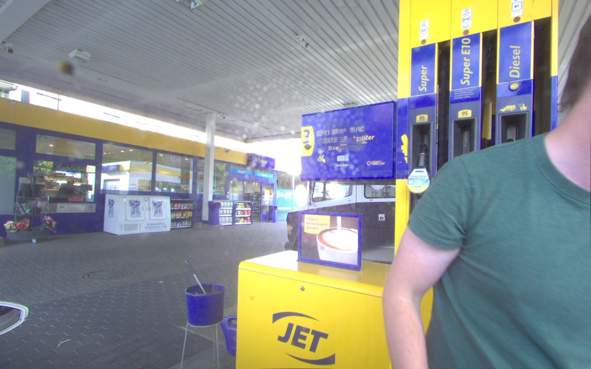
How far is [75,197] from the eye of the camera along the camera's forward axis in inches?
364

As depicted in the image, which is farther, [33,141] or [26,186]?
[33,141]

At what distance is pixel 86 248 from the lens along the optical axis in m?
7.23

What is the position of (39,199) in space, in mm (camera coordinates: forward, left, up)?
(8142, 6906, -237)

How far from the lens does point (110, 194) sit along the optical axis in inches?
382

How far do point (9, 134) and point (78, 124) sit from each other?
5.25 feet

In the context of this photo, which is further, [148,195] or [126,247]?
[148,195]

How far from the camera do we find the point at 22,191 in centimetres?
748

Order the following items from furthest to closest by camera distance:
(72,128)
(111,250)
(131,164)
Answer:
1. (131,164)
2. (72,128)
3. (111,250)

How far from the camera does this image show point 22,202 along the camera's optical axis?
24.5 ft

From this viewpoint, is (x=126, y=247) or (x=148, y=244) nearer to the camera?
(x=126, y=247)

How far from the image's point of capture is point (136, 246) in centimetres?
806

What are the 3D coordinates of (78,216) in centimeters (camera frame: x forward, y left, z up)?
(927, 667, -78)

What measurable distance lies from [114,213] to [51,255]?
10.4ft

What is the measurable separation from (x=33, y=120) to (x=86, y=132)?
130 cm

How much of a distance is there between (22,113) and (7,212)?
2548 mm

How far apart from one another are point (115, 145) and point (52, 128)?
7.24 feet

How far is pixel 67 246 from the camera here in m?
7.29

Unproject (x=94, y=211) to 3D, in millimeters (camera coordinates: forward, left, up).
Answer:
(9619, 6401, -648)

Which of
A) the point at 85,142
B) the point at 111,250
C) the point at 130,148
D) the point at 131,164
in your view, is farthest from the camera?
the point at 131,164

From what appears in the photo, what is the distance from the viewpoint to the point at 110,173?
10570 mm

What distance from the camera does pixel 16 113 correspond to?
7955 mm

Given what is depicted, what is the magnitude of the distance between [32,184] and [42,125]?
6.14ft
